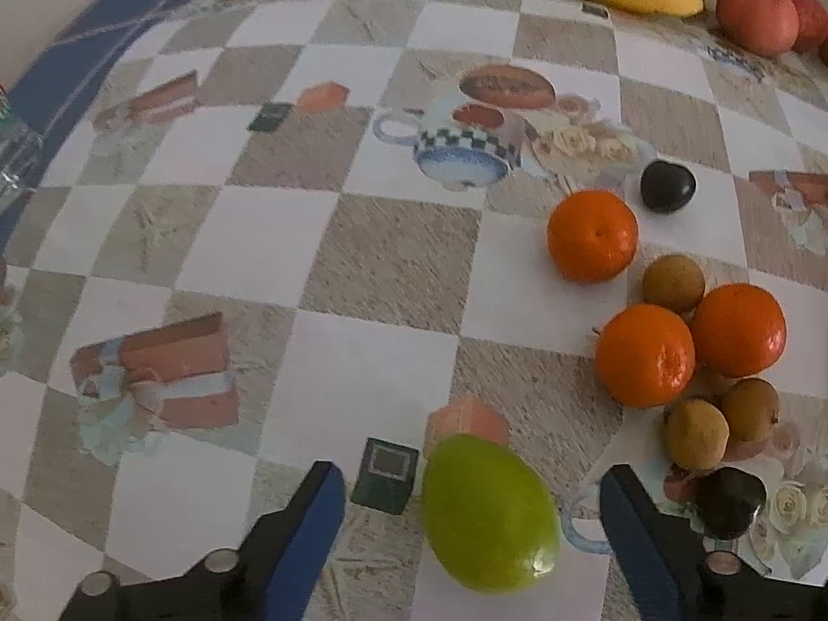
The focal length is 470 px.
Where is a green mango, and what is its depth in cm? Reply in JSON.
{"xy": [493, 512], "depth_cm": 12.8}
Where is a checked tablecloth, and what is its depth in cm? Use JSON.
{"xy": [384, 282], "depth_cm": 18.6}
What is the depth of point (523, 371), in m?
0.174
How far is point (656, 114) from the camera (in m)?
0.231
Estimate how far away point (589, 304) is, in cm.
18.5
